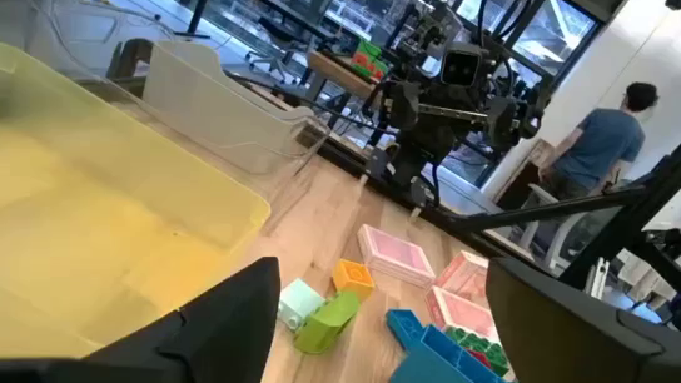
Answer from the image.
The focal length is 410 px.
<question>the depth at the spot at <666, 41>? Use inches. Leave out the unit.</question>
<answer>136</answer>
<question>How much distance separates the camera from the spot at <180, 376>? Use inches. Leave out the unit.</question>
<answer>2</answer>
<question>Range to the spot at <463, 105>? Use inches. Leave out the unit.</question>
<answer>21</answer>
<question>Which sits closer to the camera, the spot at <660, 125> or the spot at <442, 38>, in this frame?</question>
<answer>spot at <442, 38></answer>
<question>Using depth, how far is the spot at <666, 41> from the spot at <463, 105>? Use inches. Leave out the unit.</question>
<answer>164</answer>
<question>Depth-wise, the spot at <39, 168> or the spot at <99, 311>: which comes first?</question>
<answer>spot at <99, 311></answer>
